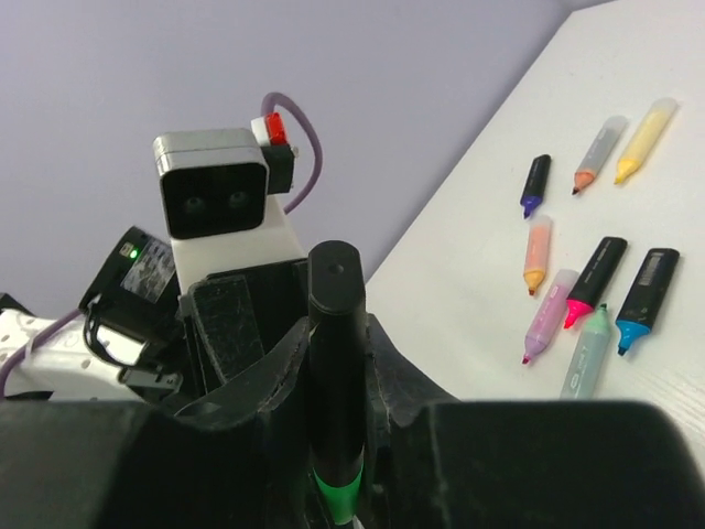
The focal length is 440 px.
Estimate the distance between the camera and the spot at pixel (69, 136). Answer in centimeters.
60.6 cm
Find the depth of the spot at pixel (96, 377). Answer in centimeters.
32.3 cm
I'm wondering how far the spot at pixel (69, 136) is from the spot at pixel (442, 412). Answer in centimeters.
73.0 cm
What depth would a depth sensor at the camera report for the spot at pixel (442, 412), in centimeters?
3.3 cm
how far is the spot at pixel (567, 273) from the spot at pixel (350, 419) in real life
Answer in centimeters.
38.1 cm
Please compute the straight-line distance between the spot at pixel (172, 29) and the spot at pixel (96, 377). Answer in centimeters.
49.7 cm
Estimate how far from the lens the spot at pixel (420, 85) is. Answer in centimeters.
70.7 cm
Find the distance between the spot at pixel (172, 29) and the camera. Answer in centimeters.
59.5 cm
